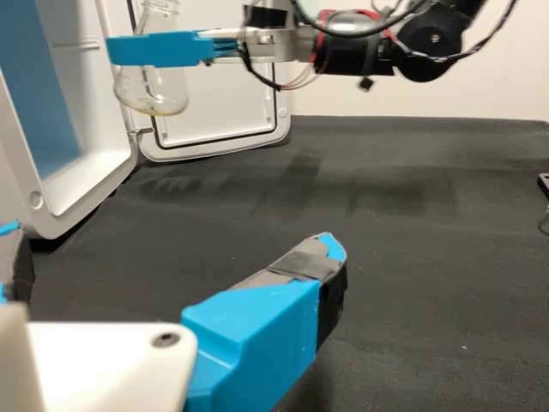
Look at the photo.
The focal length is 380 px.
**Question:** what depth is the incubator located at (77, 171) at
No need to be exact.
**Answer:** 55 cm

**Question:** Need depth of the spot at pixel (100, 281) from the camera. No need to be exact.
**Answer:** 36 cm

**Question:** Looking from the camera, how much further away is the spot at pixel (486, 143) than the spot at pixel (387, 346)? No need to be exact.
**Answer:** 38 cm

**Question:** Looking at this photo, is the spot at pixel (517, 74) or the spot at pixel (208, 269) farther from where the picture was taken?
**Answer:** The spot at pixel (517, 74)

